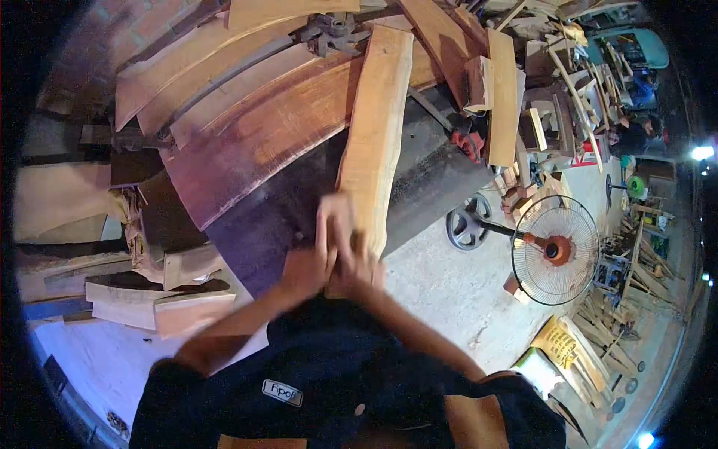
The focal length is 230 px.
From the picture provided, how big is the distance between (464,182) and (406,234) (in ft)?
0.641

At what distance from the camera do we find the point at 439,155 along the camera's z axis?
488mm

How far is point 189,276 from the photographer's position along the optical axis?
0.707 metres

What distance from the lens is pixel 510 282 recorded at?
1578 mm

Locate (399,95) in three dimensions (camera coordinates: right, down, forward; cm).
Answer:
(6.8, -26.7, 41.0)

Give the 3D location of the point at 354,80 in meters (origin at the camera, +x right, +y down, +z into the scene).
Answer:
(-0.022, -0.296, 0.398)

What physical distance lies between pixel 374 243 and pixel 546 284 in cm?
80.3

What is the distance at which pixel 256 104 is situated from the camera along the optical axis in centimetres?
36.0

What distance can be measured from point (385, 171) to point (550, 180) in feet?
6.037

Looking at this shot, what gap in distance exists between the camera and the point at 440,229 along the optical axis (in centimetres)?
134.7

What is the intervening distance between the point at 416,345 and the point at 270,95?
0.530 m

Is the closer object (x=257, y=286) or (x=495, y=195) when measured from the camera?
(x=257, y=286)

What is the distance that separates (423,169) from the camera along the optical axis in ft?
1.586

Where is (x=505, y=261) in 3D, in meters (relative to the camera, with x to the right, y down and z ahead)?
(1.083, 0.267, 1.531)

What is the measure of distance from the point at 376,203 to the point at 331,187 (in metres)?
0.094

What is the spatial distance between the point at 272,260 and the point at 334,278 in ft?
0.477

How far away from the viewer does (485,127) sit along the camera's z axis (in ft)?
1.539

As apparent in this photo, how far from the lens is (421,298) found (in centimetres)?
142.4

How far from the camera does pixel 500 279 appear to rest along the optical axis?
156.0cm
